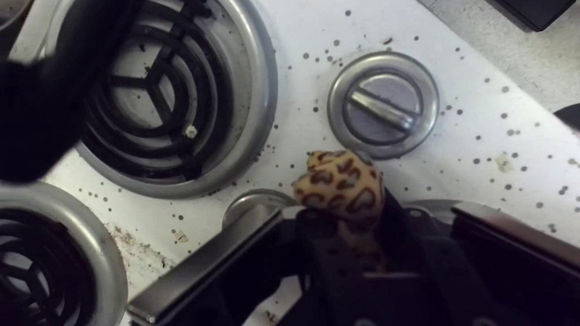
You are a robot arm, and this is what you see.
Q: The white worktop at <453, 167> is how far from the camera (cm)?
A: 18.0 cm
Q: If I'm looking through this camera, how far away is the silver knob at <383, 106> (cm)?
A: 17.1 cm
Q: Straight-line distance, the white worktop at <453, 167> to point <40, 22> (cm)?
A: 25.2 cm
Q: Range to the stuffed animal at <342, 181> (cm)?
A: 13.0 cm
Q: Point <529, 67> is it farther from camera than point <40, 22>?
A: yes
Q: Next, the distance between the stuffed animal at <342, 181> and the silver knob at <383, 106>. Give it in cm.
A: 6.1 cm
